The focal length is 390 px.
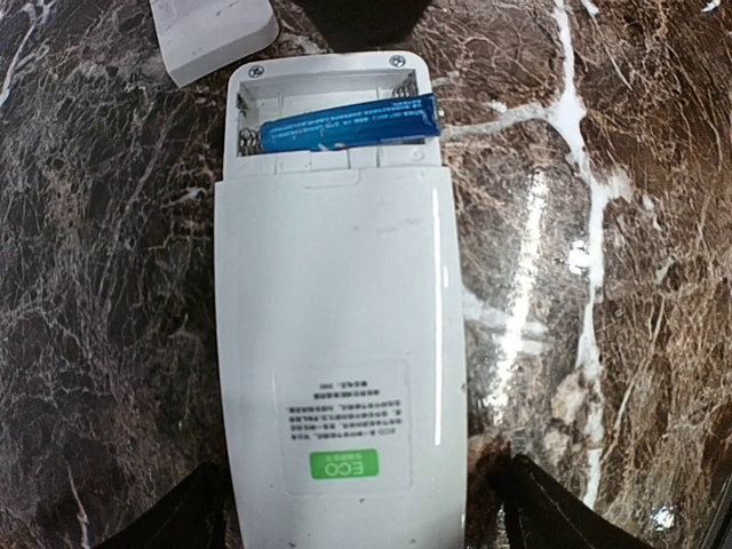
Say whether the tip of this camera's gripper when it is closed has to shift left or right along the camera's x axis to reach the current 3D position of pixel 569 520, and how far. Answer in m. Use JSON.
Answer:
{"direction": "right", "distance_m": 0.039}

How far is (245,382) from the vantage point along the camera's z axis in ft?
0.264

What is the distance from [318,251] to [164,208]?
0.052 meters

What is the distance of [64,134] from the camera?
104 mm

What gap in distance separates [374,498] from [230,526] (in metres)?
0.050

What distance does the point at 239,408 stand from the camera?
0.080m

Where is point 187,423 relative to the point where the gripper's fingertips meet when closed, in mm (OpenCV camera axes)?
(-49, -13, 4)

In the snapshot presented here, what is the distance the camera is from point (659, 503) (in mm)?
92

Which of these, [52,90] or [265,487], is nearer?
[265,487]

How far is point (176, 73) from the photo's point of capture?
0.318 ft

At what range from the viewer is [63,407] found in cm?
9.7

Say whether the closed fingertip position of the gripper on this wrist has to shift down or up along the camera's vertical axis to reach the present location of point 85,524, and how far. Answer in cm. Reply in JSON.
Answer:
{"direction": "down", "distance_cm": 3.2}

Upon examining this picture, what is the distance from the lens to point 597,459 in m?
0.094

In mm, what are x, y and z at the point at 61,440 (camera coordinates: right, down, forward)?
(-98, 55, 96)

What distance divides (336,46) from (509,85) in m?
0.067

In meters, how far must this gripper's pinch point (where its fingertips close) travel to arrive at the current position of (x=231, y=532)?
0.044

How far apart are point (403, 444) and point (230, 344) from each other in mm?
43

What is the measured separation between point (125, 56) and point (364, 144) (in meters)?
0.097

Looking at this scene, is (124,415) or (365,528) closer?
(365,528)

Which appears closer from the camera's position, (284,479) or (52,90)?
(284,479)

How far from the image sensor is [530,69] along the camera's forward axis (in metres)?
0.103

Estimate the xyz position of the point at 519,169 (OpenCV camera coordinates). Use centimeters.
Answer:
(4.6, -3.0, 10.1)

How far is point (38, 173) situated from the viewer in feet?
0.338

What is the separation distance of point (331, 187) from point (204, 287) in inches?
1.75

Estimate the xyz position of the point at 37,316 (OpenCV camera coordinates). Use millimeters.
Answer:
(-105, 13, 99)
